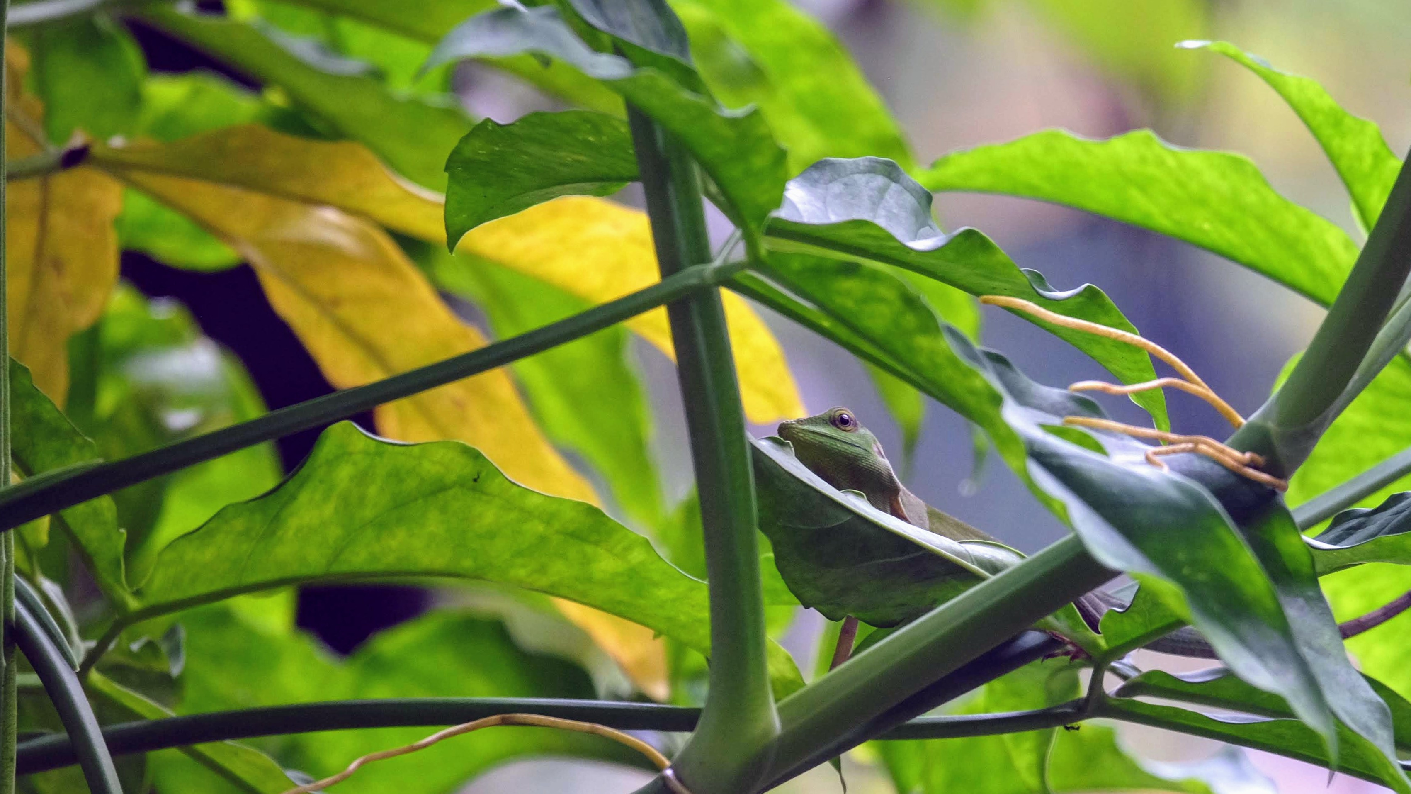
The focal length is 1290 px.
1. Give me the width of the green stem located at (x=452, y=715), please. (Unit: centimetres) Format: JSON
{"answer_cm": 0.5}
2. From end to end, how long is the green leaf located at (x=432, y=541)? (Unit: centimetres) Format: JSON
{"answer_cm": 13.8}
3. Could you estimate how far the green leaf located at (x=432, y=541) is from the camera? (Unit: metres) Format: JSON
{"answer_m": 0.284}
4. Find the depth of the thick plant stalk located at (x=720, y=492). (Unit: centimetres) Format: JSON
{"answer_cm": 21.9}
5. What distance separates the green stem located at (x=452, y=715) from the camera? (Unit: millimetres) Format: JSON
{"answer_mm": 243}
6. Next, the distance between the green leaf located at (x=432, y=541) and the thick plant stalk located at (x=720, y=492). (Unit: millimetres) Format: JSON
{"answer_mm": 95}
